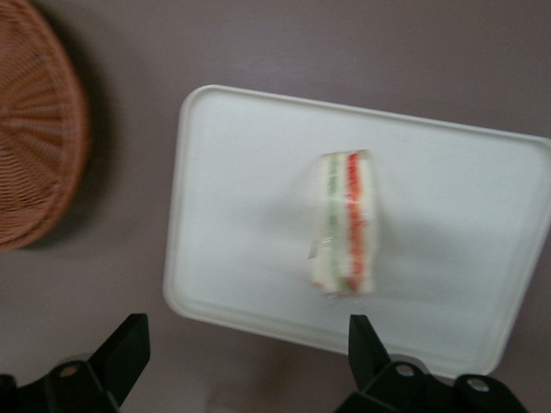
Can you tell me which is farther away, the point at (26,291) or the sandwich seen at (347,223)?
point at (26,291)
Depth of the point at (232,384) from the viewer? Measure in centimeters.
43
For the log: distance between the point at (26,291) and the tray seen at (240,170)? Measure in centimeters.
34
